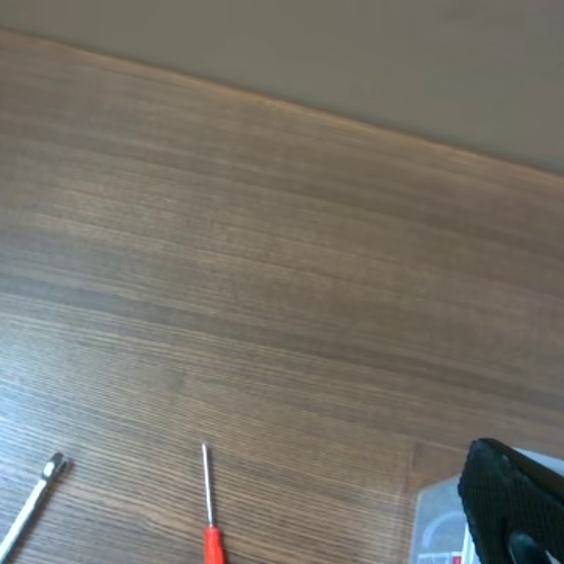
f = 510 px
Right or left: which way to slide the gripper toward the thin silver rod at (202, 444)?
left
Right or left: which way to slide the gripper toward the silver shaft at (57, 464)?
left
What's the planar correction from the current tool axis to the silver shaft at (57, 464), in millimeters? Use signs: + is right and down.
[-107, 172]
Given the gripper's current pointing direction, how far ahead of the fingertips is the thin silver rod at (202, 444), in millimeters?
184
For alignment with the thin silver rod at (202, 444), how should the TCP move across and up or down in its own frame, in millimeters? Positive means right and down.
[-16, 170]
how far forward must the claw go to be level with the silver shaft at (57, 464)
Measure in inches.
6.6
